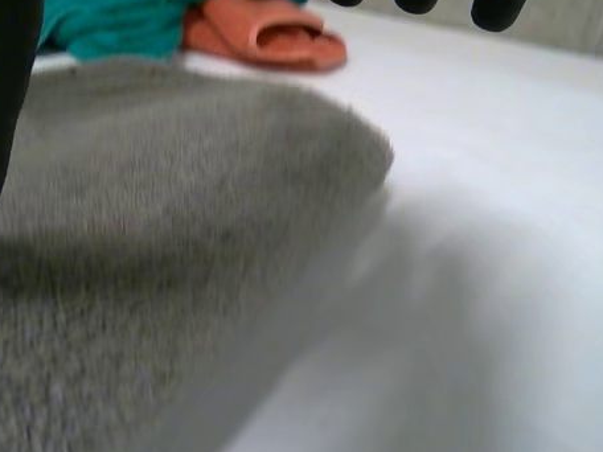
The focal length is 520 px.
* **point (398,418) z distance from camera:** 6 in
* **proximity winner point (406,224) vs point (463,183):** point (406,224)
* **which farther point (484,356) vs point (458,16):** point (458,16)
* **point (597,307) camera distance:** 8 in
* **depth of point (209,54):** 17 in
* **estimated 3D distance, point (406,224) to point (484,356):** 3 in
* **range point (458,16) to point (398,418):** 25 in
